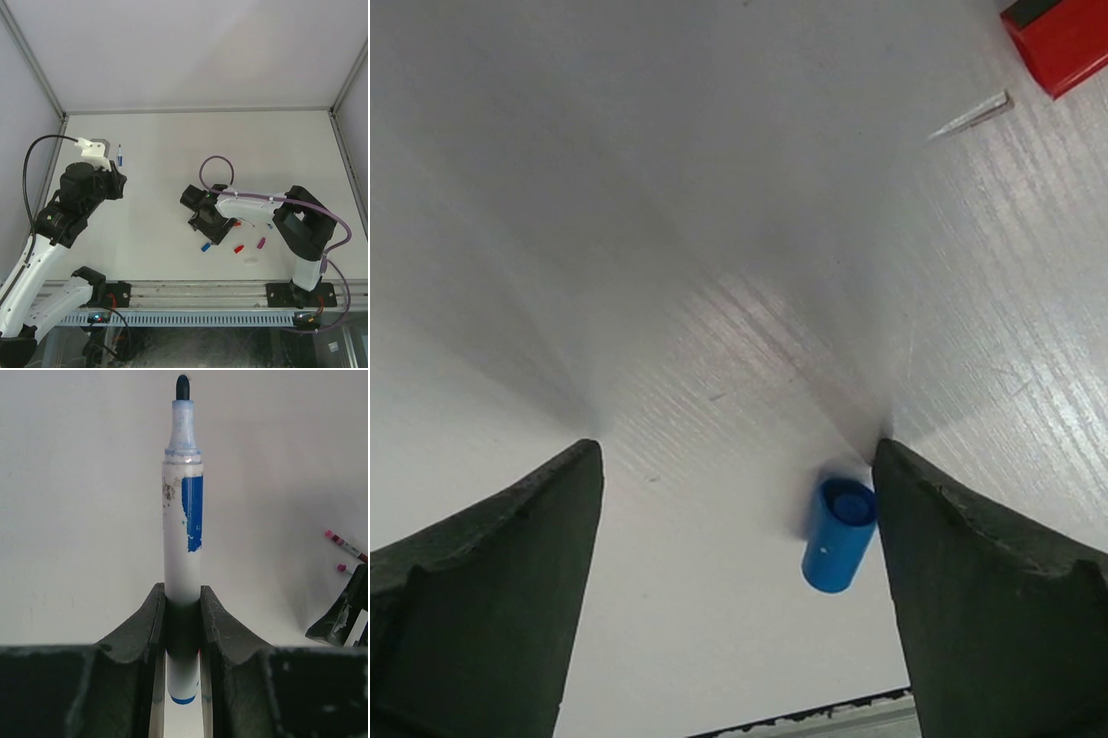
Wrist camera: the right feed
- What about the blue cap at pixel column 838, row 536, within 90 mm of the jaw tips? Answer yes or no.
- Yes
